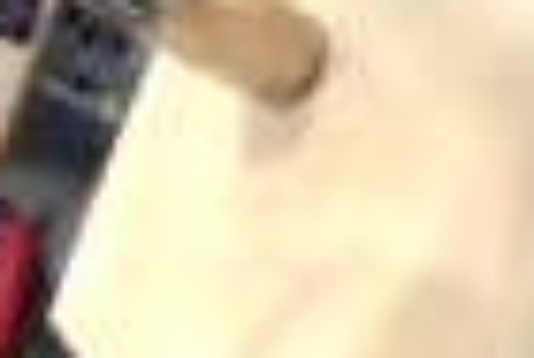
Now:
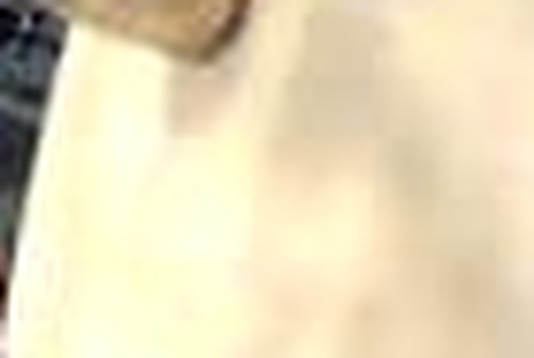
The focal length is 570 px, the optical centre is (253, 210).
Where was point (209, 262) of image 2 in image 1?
[264, 271]
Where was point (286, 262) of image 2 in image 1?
[327, 280]
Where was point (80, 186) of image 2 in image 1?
[153, 190]
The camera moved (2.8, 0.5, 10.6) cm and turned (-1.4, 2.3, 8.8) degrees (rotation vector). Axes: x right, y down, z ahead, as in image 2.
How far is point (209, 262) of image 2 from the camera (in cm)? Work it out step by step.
In image 1: (264, 271)
Lens distortion: small
Corrected for the turn = (264, 271) rotated by (1.4, -2.3, -8.8) degrees = (249, 256)
Parallax in x = 249 − 209 = 40 px
Pixels from centre = 249 − 253 = -4 px
Depth = (focal length × move right − pixels from centre × move ahead) / parallax = (570 × 2.8 − (-4) × 10.6) / 40 = (1596 − (-42.4)) / 40 = 1638.4 / 40 = 41.0 cm
